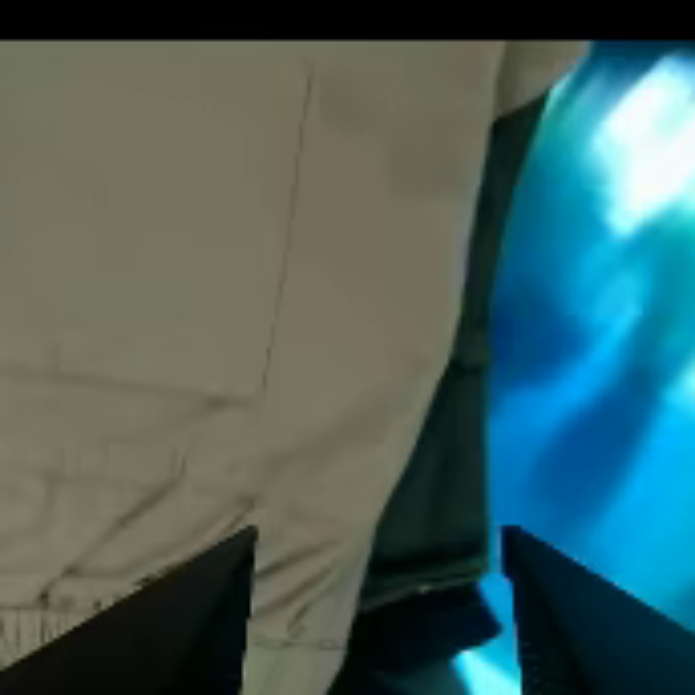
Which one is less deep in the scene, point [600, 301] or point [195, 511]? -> Point [195, 511].
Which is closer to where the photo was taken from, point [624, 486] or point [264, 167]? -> Point [264, 167].
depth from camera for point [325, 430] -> 0.293 m.
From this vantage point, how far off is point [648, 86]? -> 0.355 m.
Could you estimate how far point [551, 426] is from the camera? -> 0.376 m.
